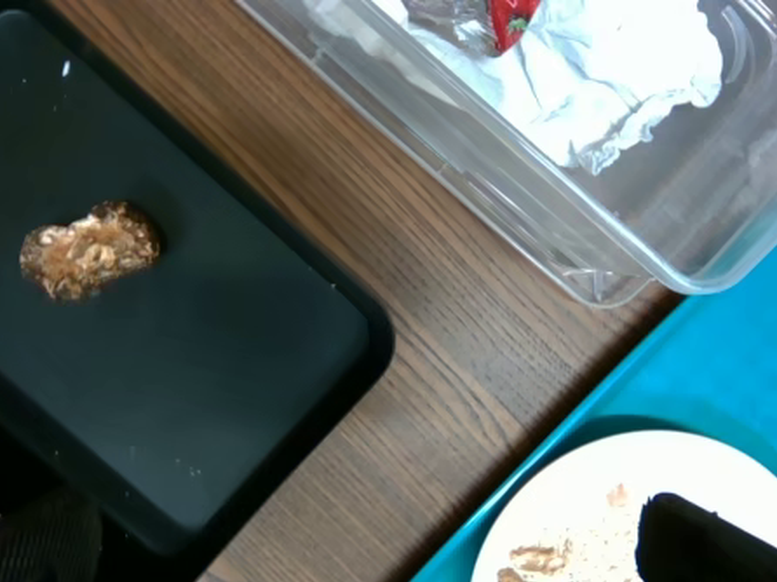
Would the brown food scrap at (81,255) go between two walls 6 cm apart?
Yes.

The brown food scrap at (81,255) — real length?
Estimated 6.6 cm.

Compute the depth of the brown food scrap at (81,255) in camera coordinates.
Depth: 27.2 cm.

